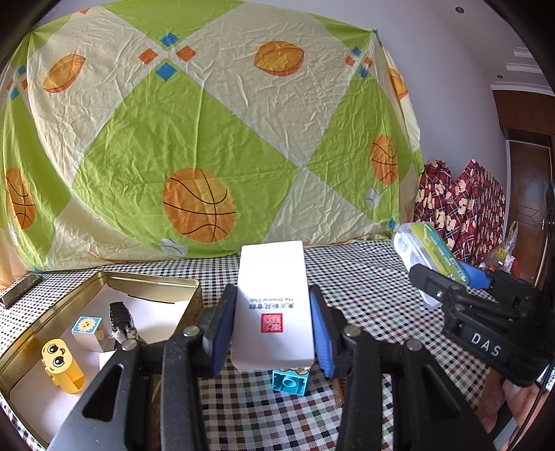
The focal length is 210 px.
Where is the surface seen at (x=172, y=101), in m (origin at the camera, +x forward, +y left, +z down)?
(0.339, 0.205, -0.281)

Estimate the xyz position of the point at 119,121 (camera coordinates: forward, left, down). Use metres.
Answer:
(0.303, 0.312, -0.238)

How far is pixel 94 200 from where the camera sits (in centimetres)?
33.6

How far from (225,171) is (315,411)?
1.412ft

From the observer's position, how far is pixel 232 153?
16.45 inches

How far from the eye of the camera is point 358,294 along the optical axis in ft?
1.12

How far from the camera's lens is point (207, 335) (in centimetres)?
7.5

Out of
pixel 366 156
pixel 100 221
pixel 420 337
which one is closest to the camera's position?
pixel 420 337

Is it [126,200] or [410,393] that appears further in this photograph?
[126,200]

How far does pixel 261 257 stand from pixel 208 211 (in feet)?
1.09

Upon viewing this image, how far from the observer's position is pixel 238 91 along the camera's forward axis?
384mm

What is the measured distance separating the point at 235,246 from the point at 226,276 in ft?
0.31

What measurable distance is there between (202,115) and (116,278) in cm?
35.4

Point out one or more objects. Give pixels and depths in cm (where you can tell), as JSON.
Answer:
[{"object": "teal brick", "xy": [290, 382], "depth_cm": 16.0}, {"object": "dark hair clip", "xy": [121, 319], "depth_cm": 17.5}, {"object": "gold tin", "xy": [52, 309]}, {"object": "sun-printed block", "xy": [88, 331]}, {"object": "white box", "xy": [272, 298], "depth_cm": 10.9}, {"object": "dark flat bar", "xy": [21, 290]}]

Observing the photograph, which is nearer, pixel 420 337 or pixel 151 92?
pixel 420 337

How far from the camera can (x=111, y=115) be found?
292 mm

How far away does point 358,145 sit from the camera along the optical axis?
0.52m

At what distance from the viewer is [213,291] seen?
0.35 metres
